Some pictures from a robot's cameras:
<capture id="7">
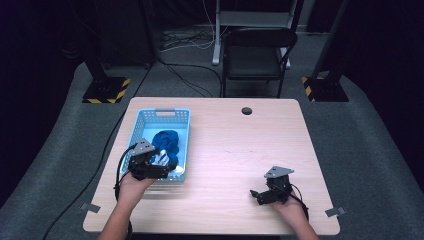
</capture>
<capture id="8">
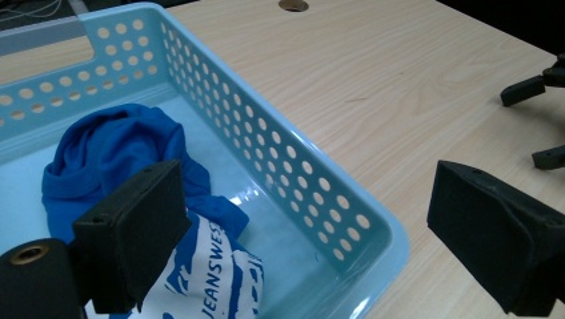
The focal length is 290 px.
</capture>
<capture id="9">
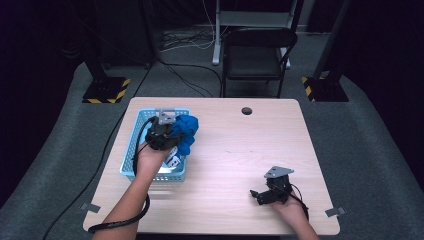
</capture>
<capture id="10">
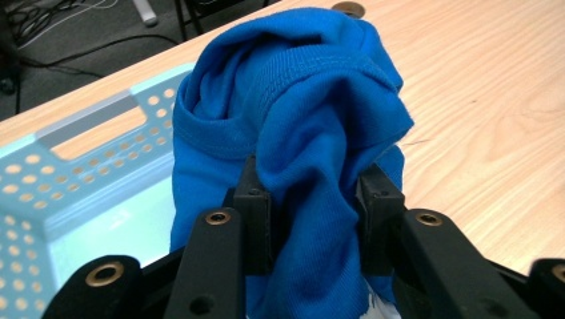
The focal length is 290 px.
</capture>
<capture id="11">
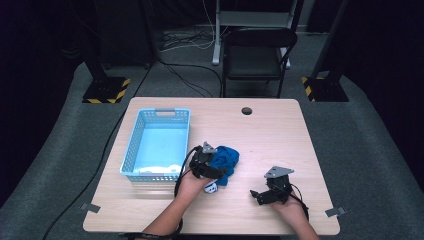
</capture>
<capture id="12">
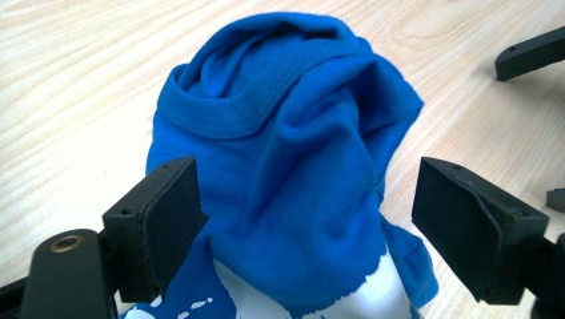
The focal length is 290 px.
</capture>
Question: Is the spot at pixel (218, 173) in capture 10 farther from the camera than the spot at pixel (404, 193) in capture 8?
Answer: no

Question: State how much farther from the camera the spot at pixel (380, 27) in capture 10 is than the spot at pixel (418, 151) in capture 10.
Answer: about 10.5 centimeters

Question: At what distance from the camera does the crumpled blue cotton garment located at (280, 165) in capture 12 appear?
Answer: about 8.3 centimeters

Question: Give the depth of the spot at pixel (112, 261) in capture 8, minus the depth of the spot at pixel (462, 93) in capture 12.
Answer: -13.7 centimeters

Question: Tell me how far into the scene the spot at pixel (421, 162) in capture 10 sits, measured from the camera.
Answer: about 28.5 centimeters

